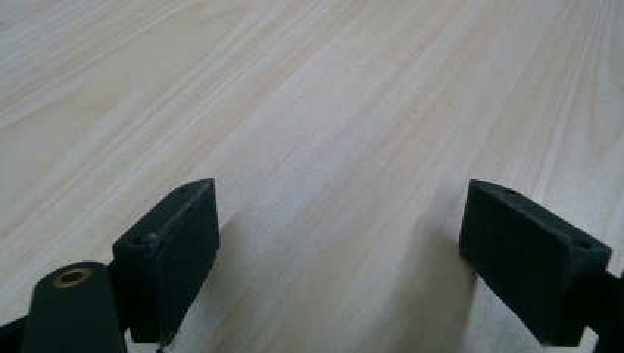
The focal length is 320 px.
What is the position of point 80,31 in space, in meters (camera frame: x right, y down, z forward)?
(-0.113, -0.071, 0.155)

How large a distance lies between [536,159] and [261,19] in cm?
13.8

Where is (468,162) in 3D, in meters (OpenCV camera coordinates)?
(0.059, -0.005, 0.120)

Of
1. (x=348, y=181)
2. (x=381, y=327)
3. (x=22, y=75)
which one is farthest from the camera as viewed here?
(x=22, y=75)

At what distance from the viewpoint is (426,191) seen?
11.5 cm

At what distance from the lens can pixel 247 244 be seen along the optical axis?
0.105m

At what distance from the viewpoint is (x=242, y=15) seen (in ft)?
0.526

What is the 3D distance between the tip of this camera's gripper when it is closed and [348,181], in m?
0.007

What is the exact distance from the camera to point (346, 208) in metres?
0.112

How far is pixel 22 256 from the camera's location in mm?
103

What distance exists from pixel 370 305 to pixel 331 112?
75 mm

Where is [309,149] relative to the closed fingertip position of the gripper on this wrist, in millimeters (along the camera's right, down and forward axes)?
(-10, -18, 9)

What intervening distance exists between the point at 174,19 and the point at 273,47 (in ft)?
0.179

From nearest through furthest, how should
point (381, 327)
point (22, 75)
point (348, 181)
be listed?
point (381, 327) < point (348, 181) < point (22, 75)

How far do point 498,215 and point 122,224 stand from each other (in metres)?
0.115

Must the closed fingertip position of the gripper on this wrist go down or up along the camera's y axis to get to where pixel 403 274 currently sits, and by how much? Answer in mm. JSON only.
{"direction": "down", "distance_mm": 24}

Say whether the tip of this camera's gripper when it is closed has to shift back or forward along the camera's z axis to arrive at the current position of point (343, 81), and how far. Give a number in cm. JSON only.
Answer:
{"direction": "forward", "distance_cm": 2.6}

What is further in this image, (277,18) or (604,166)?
(277,18)

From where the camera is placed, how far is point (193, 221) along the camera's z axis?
0.234 ft

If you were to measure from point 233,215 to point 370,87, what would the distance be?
0.079m

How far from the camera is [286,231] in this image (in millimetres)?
108

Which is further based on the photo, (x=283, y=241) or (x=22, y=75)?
(x=22, y=75)

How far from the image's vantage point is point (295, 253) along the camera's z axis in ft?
0.342

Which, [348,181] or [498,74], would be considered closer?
[348,181]

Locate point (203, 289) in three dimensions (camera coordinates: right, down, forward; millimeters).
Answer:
(-33, 35, 98)

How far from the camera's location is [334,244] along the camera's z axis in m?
0.106

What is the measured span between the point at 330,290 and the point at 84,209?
0.089 metres
